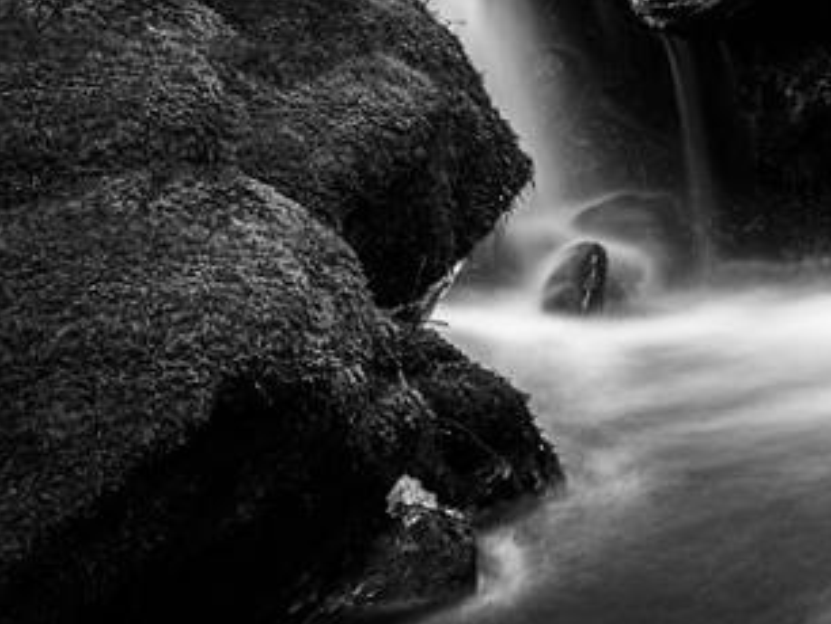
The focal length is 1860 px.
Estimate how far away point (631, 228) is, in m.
3.846
